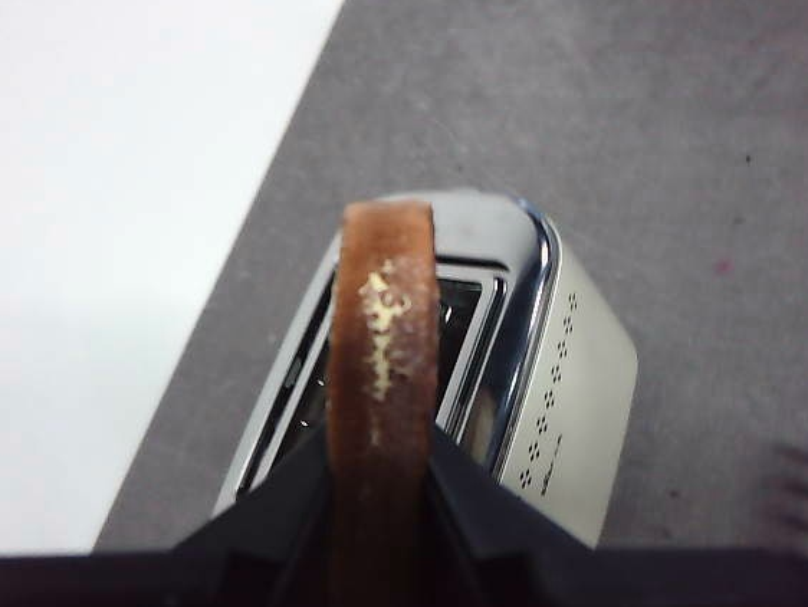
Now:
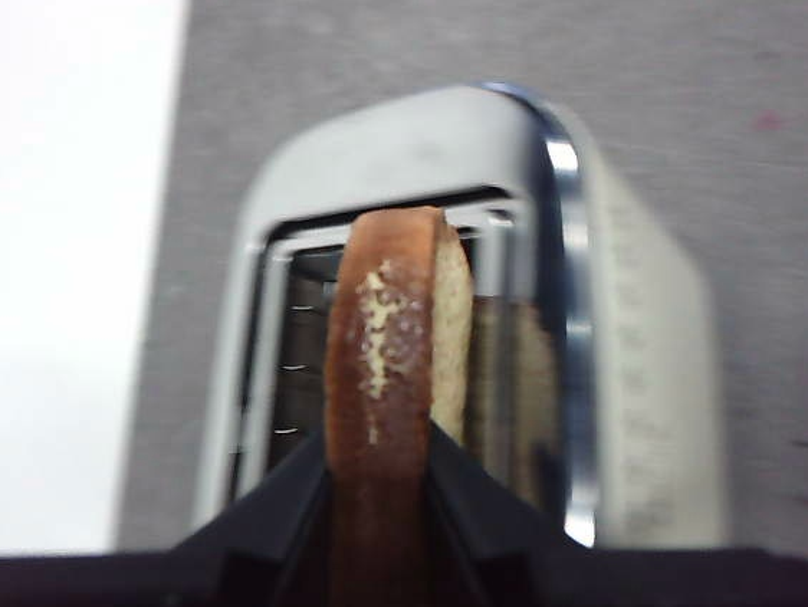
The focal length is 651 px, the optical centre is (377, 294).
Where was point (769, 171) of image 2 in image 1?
[714, 304]
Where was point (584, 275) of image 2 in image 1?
[540, 326]
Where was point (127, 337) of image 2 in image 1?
[198, 302]
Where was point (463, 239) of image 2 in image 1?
[475, 289]
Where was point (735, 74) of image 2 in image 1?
[711, 228]
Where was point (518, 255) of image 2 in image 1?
[505, 304]
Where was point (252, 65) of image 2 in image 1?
[358, 116]
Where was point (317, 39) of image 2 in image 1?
[414, 111]
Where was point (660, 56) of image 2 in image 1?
[664, 201]
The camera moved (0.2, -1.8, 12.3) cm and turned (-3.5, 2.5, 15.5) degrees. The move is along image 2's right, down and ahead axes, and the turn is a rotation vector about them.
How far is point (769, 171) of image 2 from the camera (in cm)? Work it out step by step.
In image 1: (714, 304)
Lens distortion: small
Corrected for the turn = (714, 304) rotated by (3.5, -2.5, -15.5) degrees = (666, 180)
Parallax in x = 666 - 769 = -103 px
Pixels from centre = 666 - 377 = 289 px
Depth = (focal length × move right - pixels from centre × move ahead) / parallax = (651 × 0.2 - 289 × 12.3) / (-103) = (130.2 - 3554.7) / (-103) = -3424.5 / (-103) = 33.2 cm
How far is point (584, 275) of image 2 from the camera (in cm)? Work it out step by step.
In image 1: (540, 326)
Lens distortion: small
Corrected for the turn = (540, 326) rotated by (3.5, -2.5, -15.5) degrees = (508, 246)
Parallax in x = 508 - 584 = -76 px
Pixels from centre = 508 - 377 = 131 px
Depth = (focal length × move right - pixels from centre × move ahead) / parallax = (651 × 0.2 - 131 × 12.3) / (-76) = (130.2 - 1611.3) / (-76) = -1481.1 / (-76) = 19.5 cm
